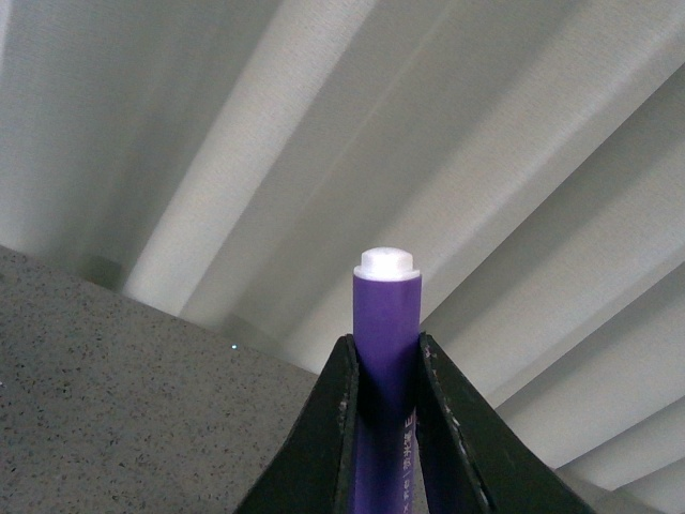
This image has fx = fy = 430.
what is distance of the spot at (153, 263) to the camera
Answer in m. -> 0.328m
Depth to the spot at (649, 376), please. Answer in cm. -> 45.3cm
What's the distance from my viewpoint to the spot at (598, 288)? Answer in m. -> 0.371m
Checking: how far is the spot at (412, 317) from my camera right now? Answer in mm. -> 90mm
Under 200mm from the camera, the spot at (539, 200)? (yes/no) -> no
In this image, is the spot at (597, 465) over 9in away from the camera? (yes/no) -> yes
